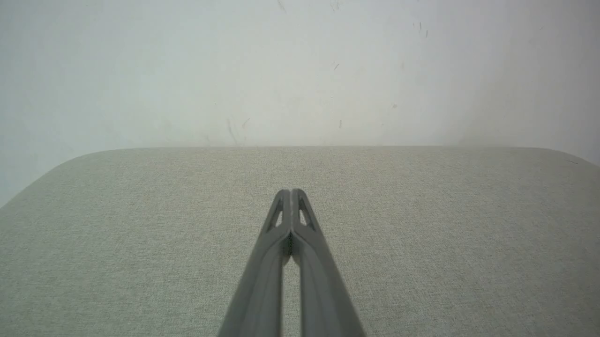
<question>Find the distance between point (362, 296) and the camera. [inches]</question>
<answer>7 inches</answer>
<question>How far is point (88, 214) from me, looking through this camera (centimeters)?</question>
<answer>26 centimeters</answer>
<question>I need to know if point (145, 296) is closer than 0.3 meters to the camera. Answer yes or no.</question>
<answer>yes</answer>
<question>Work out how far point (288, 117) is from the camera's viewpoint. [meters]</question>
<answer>0.56 meters</answer>
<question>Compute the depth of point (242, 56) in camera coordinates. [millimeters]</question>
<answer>484 millimeters</answer>
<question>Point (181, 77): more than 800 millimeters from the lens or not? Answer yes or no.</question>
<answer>no</answer>
